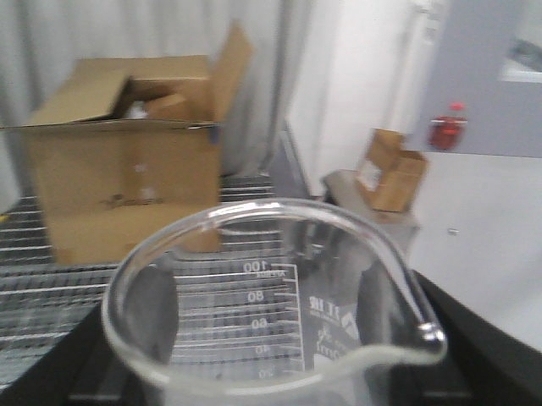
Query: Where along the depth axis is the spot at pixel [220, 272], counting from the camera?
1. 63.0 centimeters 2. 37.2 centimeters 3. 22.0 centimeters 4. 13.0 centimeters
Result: 4
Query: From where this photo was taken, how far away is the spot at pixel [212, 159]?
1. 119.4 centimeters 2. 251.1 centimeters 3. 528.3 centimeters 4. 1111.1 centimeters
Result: 1
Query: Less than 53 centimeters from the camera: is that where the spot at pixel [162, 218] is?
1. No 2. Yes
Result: 1
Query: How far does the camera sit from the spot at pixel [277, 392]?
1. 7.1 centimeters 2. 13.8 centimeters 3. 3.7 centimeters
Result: 1
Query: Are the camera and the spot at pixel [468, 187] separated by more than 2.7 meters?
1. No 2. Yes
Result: 1
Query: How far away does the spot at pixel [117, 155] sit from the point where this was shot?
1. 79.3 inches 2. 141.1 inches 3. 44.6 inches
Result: 3
